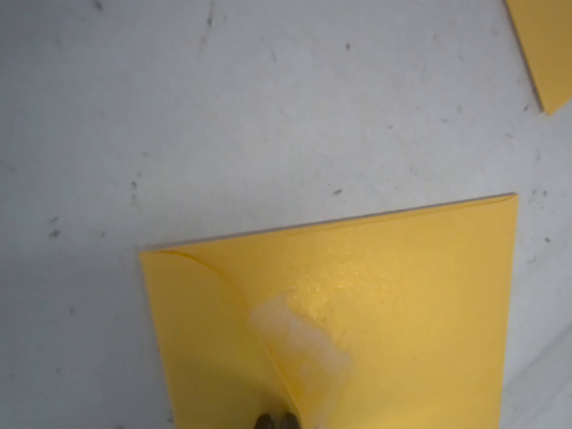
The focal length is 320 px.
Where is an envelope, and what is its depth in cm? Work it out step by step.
Location: (399, 365)
Endpoints: (172, 408), (504, 357)
Apparent size = sqrt((504 - 172)**2 + (408 - 357)**2) = 336 px
Physical size ~ 10.1 cm
Distance from the camera = focal length * physical size / apparent size = 320 * 10.1 / 336 = 9.6 cm
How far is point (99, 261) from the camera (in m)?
0.07
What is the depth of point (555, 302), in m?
0.10
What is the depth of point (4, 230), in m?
0.07
